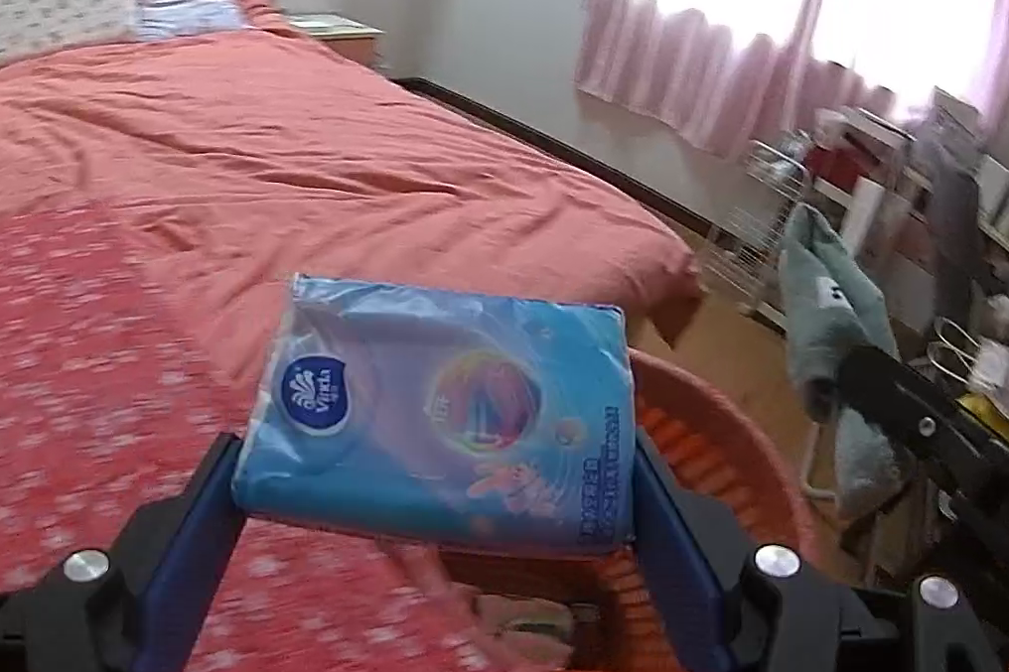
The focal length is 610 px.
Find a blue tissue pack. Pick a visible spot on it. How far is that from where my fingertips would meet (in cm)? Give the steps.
Where the fingertips would meet: pixel (433, 456), depth ≈ 13.1 cm
Blue tissue pack: pixel (444, 415), depth ≈ 10.6 cm
Ahead = object depth − fingertip depth = 10.6 − 13.1 = -2.5 cm
Right of the fingertips ≈ 0.2 cm
Down from the fingertips ≈ -1.4 cm
Straight-line distance = √(ahead² + right² + down²) = √((-2.5)² + 0.2² + (-1.4)²) = 2.9 cm
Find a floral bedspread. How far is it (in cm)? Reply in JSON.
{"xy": [62, 360], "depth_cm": 31.1}
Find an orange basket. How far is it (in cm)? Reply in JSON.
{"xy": [737, 440], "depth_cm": 38.3}
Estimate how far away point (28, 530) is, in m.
0.223
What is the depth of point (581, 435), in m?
0.103
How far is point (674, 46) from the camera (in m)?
2.159
